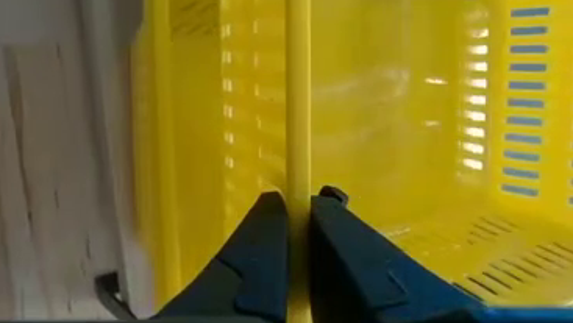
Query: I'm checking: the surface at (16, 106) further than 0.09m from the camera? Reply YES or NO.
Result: YES
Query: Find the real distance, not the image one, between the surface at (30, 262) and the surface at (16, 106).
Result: 0.075m
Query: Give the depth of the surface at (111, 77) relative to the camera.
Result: 0.251m
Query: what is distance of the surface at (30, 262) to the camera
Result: 0.235m
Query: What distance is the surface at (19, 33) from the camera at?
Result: 0.221m
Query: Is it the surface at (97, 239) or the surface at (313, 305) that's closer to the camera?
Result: the surface at (313, 305)
